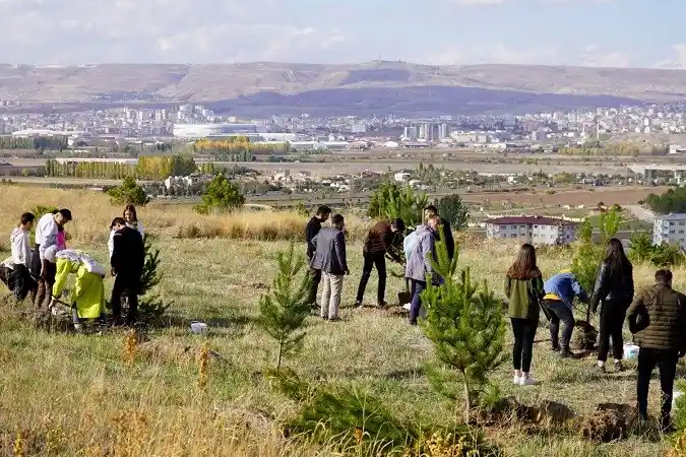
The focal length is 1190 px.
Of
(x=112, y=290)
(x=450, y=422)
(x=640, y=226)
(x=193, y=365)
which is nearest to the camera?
(x=450, y=422)

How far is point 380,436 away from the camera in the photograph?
6.66 m

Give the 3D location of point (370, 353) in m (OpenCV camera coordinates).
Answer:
(0.30, 1.38, 13.02)

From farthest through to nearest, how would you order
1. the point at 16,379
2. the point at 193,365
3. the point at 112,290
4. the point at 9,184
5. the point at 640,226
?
the point at 640,226 → the point at 9,184 → the point at 112,290 → the point at 193,365 → the point at 16,379

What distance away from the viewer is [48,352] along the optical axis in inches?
436

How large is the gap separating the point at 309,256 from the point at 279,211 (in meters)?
20.9

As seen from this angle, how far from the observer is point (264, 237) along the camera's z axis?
30039mm

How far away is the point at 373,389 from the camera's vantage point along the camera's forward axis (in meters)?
10.9

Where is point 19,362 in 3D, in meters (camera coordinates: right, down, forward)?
(-2.81, 1.16, 10.32)

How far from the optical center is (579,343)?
1442 cm

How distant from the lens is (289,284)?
11.8 m

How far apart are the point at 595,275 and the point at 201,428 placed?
9684 millimetres

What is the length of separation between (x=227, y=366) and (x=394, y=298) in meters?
7.21

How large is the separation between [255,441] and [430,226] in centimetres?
808

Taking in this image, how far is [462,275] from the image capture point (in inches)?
392

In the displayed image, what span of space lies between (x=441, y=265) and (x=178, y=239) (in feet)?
60.1

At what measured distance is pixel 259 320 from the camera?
12.0m

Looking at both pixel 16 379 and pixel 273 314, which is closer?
pixel 16 379

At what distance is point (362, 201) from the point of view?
7630cm

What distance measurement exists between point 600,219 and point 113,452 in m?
9.82

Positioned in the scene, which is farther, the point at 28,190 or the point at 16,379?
the point at 28,190

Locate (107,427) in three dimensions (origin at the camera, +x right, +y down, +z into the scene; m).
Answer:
(-1.43, 1.20, 7.18)

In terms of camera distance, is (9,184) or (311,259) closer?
(311,259)
